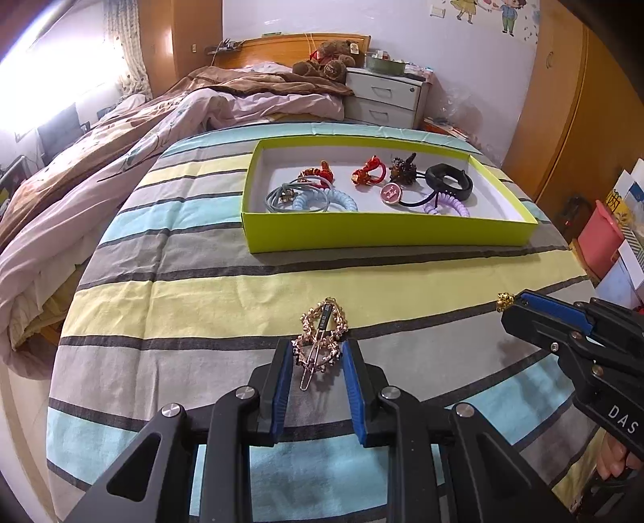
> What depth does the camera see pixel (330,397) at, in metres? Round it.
0.12m
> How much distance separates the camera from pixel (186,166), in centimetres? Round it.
26cm
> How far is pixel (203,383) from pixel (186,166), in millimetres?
275mm
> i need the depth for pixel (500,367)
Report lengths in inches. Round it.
5in
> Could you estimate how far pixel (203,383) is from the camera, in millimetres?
114mm
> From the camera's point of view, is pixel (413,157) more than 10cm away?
Yes
